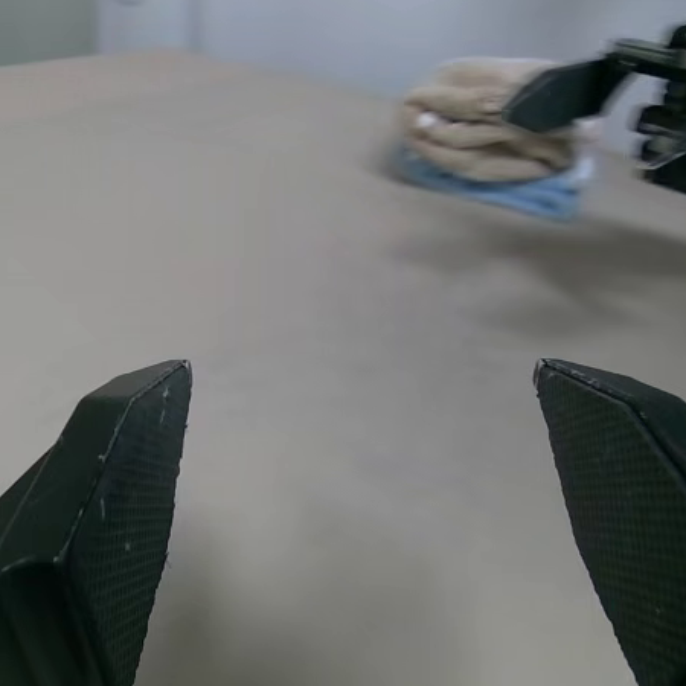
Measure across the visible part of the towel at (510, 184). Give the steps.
True span ≈ 14.3 cm
Opposite edges: (405, 179), (583, 188)
Apparent span = sqrt((583 - 405)^2 + (188 - 179)^2) = 178 px
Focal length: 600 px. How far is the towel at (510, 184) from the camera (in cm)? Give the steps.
Distance from the camera = focal length * true span / apparent span = 600 * 14.3 / 178 = 48.2 cm
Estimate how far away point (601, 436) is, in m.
0.082
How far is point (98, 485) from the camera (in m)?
0.065
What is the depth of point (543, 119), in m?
0.303
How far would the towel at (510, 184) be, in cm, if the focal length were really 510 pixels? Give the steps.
Distance from the camera = focal length * true span / apparent span = 510 * 14.3 / 178 = 41.0 cm
